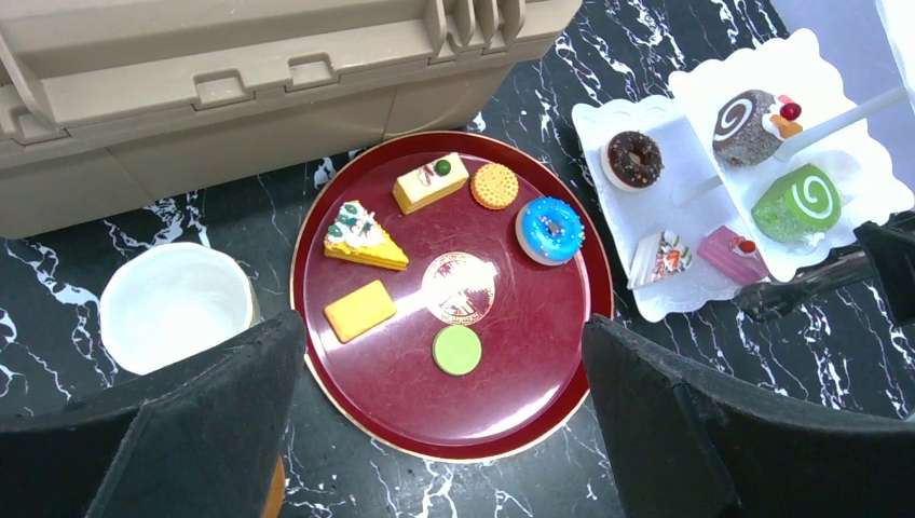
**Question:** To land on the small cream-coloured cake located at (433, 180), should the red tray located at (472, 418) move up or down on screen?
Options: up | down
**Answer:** up

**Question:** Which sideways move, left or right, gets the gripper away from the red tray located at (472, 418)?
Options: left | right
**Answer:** left

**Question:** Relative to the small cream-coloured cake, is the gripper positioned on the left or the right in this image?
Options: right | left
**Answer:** right

